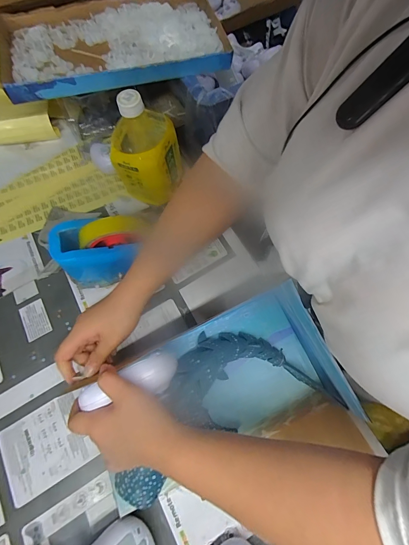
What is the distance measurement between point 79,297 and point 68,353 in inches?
6.04

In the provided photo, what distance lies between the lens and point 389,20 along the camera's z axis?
141 millimetres

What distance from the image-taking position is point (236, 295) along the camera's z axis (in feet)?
1.540

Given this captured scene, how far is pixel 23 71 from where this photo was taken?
430mm

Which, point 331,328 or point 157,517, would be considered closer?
point 331,328

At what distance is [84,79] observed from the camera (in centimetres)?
41.1

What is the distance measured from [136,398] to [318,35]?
0.333 meters

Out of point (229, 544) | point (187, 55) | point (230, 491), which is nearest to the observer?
point (230, 491)

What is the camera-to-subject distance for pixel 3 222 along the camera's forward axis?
0.499 metres

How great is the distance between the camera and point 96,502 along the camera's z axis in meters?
0.405

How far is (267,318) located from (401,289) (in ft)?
0.870

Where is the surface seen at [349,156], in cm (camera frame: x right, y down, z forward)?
(8.6, -7.1, 16.7)

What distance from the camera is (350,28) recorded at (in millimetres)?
156

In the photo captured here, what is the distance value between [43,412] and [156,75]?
1.746ft

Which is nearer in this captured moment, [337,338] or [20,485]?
[337,338]

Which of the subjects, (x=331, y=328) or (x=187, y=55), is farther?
(x=187, y=55)

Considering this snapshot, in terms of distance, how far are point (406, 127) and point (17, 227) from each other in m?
0.560

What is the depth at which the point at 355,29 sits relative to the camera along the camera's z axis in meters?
0.154

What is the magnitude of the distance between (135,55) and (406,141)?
1.595 feet

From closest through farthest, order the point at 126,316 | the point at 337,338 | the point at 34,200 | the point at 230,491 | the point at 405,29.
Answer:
the point at 405,29 → the point at 337,338 → the point at 230,491 → the point at 126,316 → the point at 34,200

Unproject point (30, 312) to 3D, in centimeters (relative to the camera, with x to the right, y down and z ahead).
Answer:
(-26.9, 5.5, 46.3)

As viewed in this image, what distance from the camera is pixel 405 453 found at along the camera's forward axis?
232 mm

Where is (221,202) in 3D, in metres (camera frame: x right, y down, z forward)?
(0.018, -0.080, 0.316)
